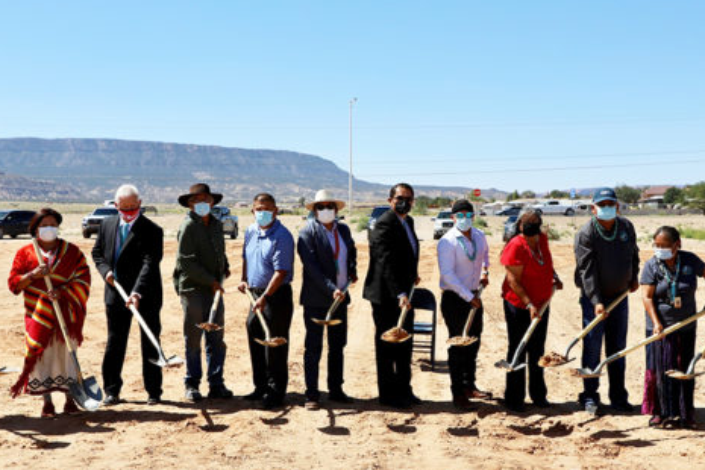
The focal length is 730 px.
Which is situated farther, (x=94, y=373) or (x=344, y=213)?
(x=344, y=213)

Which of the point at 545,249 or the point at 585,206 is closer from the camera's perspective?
the point at 545,249

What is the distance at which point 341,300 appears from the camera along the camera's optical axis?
6687 mm

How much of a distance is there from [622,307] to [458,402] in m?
1.77

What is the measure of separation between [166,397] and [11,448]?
1.65 metres

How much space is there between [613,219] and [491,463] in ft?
8.26

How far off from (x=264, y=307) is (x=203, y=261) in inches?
29.8

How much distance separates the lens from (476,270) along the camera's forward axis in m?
6.76

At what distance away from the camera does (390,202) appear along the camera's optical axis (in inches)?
264

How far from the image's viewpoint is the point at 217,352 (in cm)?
709

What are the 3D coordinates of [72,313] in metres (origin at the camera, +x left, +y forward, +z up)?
(2.41, 6.49, -0.68)

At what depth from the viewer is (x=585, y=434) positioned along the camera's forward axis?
5.97 meters

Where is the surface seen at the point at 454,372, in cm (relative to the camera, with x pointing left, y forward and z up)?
(-96, 681, -129)

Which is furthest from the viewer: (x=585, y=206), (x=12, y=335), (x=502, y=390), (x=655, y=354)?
(x=585, y=206)

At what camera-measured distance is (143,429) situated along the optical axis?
245 inches

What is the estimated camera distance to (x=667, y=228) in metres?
6.07

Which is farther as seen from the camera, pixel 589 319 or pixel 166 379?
pixel 166 379

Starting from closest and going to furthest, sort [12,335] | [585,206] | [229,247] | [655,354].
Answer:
[655,354] < [12,335] < [229,247] < [585,206]

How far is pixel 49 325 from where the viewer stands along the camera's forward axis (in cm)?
641

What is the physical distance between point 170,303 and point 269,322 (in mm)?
8033

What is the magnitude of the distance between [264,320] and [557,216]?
58.8 metres

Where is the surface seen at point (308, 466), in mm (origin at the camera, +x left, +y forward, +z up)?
(319, 5333, -1692)

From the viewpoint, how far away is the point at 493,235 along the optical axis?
126 feet
